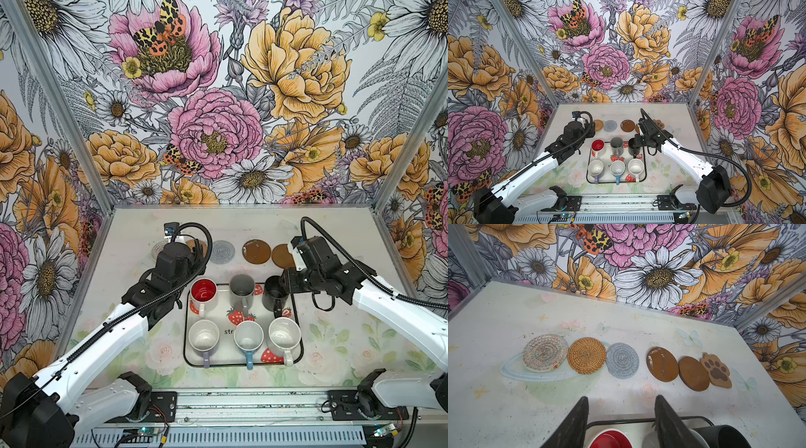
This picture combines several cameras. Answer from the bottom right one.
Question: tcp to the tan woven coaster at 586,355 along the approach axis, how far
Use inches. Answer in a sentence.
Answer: Along where the gripper points, the separation between its tips and the tan woven coaster at 586,355 is 9.3 inches.

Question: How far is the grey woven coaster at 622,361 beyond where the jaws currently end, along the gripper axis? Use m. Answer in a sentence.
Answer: To be level with the grey woven coaster at 622,361, the gripper must still advance 0.243 meters.

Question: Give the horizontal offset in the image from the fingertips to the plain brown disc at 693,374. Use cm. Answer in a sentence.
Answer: For the fingers to line up with the plain brown disc at 693,374, the hand should shift 24.0 centimeters right.

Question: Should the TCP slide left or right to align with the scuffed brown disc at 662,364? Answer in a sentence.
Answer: To grasp the scuffed brown disc at 662,364, the jaws have to slide right.

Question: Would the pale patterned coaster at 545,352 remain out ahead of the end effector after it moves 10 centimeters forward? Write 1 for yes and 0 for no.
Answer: 1

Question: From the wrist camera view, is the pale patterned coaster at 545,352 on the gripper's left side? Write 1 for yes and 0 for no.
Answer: 1

